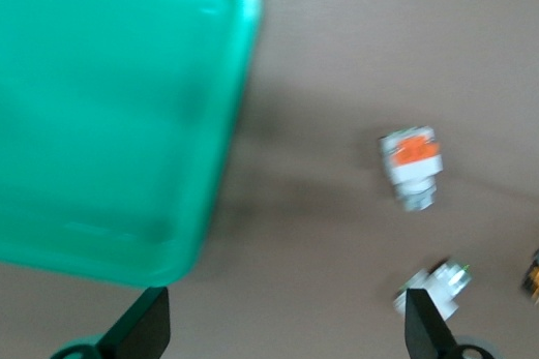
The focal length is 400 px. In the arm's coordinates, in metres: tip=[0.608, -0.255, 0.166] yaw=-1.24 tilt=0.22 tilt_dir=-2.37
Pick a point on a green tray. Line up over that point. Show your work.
Green tray: pixel (118, 22)
Going straight down, the gripper lands at: (280, 158)
Offset right in the image: about -0.115 m
Offset up in the image: about 0.112 m
Image right, in the arm's axes = (cos(yaw), sin(yaw)) = (cos(-1.24), sin(-1.24)) = (0.325, -0.946)
Image up, in the arm's axes = (-sin(yaw), cos(yaw)) = (0.946, 0.325)
Move = offset right * image right + offset up * image up = -0.115 * (0.325, -0.946) + 0.112 * (0.946, 0.325) = (0.069, 0.145) m
New position = tip + move = (0.608, -0.255) + (0.069, 0.145) = (0.677, -0.110) m
Length of the move = sqrt(0.069^2 + 0.145^2) = 0.161 m
Lined up before the move (within 0.02 m)? 0.161 >= 0.02, so no
